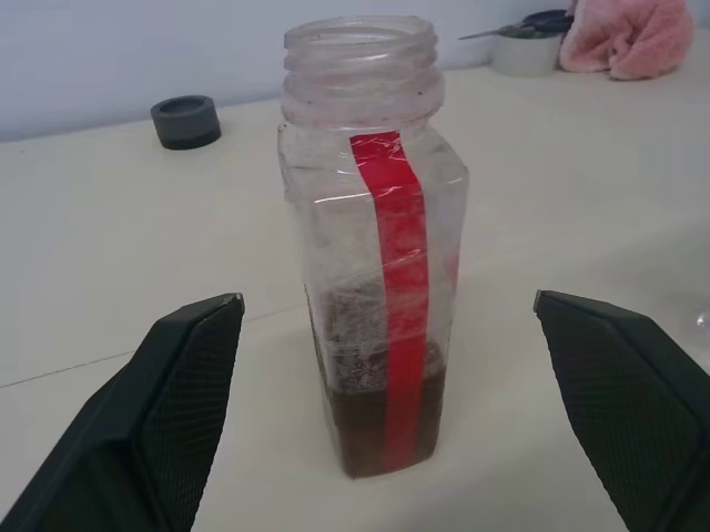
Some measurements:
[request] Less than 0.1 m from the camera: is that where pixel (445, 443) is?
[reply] No
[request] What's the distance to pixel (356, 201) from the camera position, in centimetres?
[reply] I'd estimate 10.3 cm.
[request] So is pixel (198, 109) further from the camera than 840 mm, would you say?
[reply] No
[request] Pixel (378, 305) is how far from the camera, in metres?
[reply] Close to 0.123 m.
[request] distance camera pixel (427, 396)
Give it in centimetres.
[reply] Somewhere near 15.5 cm.
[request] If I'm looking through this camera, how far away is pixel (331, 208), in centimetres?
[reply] I'd estimate 10.4 cm.
